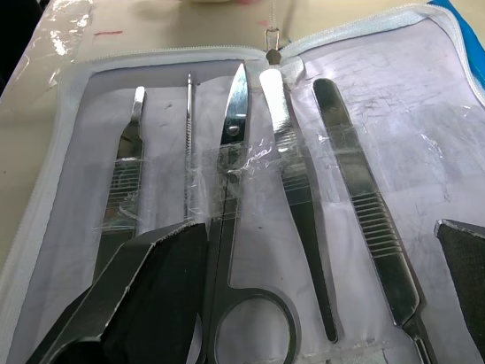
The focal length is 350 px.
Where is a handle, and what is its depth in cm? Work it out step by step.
Location: (234, 297)
Edges: (208, 341), (296, 341)
Span in pixels = 296 - 208 = 88 px
Physical span ≈ 2.3 cm
Depth = focal length · physical span / span in pixels = 350 · 2.3 / 88 = 9.1 cm
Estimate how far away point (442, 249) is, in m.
0.100
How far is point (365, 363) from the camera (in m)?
0.085
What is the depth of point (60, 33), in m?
0.209
